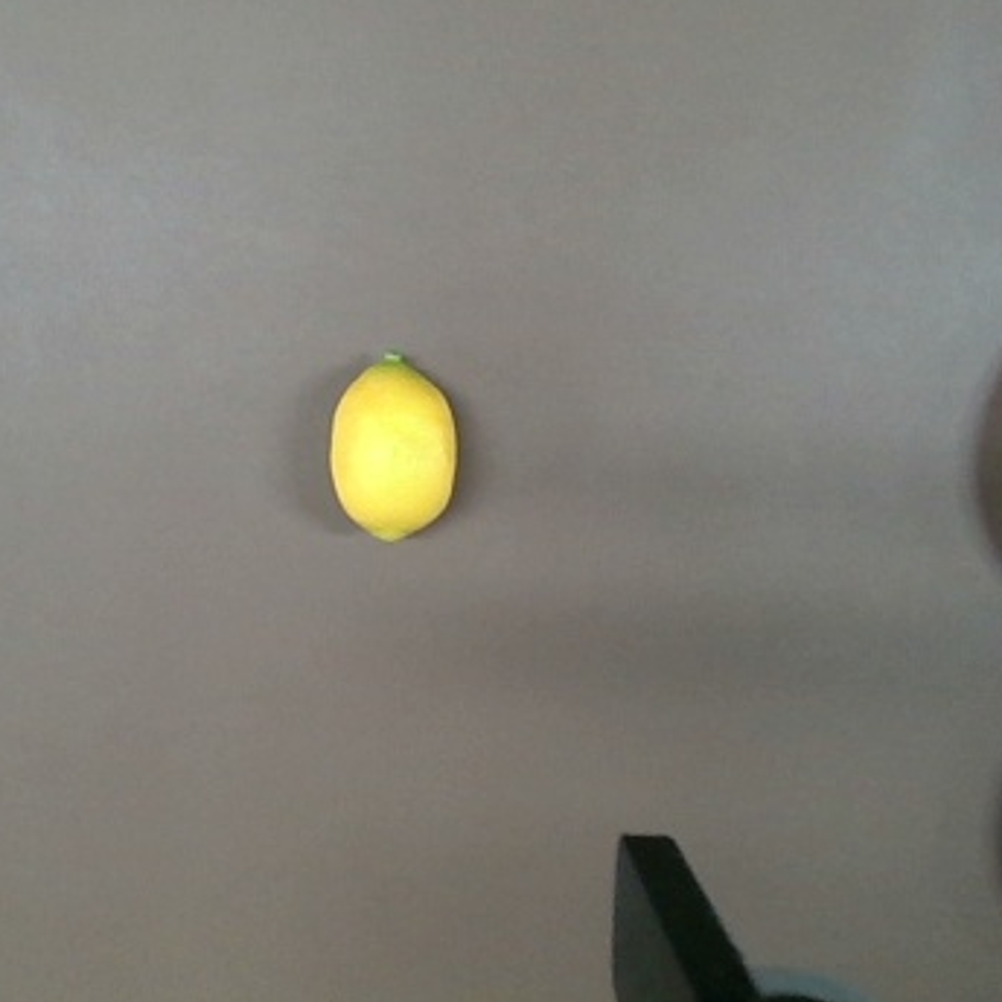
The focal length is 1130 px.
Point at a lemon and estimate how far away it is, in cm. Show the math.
Position in the image: (397, 450)
Edge pixels: (341, 399), (448, 506)
Apparent span = √((448 − 341)² + (506 − 399)²) = 151 px
True span ≈ 7.5 cm
Distance = focal length × true span / apparent span = 1130 × 7.5 / 151 = 56.1 cm
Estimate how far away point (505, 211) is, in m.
0.59
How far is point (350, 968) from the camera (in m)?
0.63
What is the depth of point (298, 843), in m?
0.62
